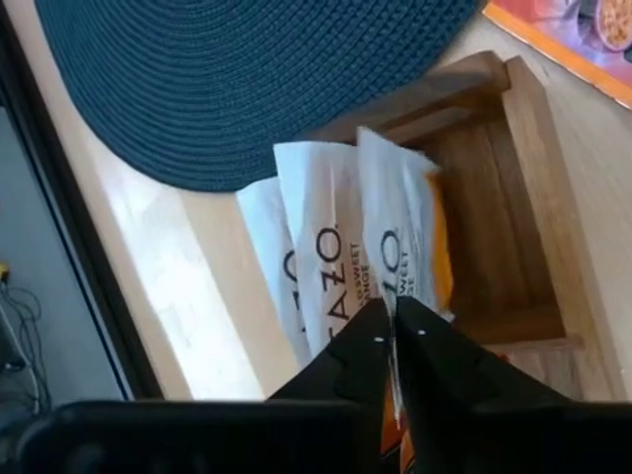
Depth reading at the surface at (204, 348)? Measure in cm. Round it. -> About 28 cm.
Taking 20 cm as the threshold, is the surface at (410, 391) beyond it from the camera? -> No.
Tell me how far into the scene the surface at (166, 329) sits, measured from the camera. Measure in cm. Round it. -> About 31 cm.
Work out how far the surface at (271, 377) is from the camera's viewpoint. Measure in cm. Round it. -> About 25 cm.
